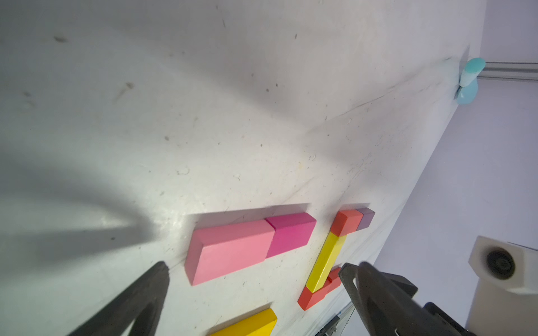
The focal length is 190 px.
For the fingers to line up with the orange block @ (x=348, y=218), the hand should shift eleven centimetres to the right.
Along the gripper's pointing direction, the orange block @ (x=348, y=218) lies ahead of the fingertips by thirteen centimetres.
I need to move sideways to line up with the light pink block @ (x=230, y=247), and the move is two centimetres to the left.
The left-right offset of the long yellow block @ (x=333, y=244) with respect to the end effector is nine centimetres to the right.
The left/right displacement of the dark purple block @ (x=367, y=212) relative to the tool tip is seventeen centimetres to the right.
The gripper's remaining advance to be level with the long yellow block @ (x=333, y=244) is twelve centimetres.
